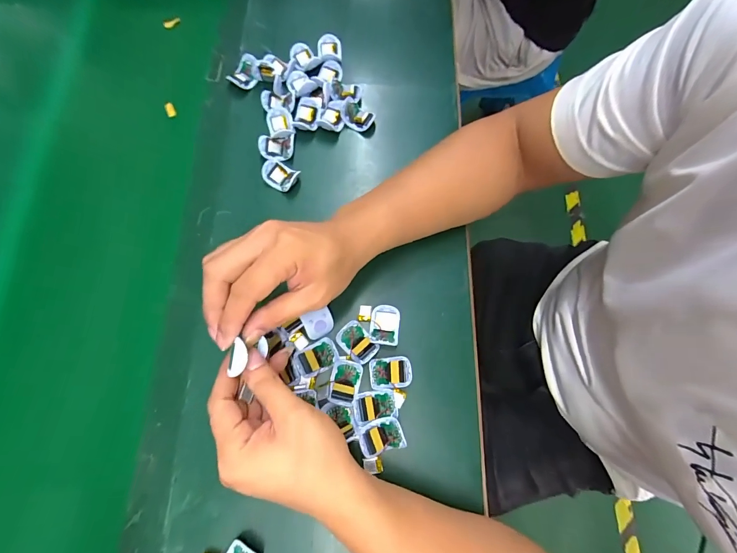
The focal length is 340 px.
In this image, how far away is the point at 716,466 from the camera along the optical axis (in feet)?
0.697

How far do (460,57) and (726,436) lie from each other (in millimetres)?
785

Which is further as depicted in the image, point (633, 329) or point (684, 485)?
point (633, 329)

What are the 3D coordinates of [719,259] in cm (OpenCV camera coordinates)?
(21.4, -1.0, 21.0)

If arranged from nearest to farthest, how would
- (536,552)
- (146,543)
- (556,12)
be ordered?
(536,552) < (146,543) < (556,12)

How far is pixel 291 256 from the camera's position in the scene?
0.256 metres

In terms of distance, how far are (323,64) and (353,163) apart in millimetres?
150

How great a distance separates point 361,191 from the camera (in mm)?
423

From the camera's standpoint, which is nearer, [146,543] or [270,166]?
[146,543]

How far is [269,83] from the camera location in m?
0.446

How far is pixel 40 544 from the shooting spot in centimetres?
40.4

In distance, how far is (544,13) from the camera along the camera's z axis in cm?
70.8

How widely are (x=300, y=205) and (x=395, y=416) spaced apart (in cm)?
30.2

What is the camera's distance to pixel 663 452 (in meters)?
0.257

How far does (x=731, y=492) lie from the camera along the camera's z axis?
0.660 feet

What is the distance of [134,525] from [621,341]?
45.9cm

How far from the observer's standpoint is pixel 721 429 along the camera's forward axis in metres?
0.216

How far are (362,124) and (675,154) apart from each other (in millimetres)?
316

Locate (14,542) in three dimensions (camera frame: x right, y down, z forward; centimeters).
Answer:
(-40.7, 30.6, 39.6)

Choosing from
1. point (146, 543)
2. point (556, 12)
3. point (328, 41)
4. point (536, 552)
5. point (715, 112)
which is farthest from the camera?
point (556, 12)

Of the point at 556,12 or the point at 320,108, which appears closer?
the point at 320,108

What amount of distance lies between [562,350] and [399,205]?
26.6cm

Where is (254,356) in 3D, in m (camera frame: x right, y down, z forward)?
(-0.090, 0.063, 0.271)
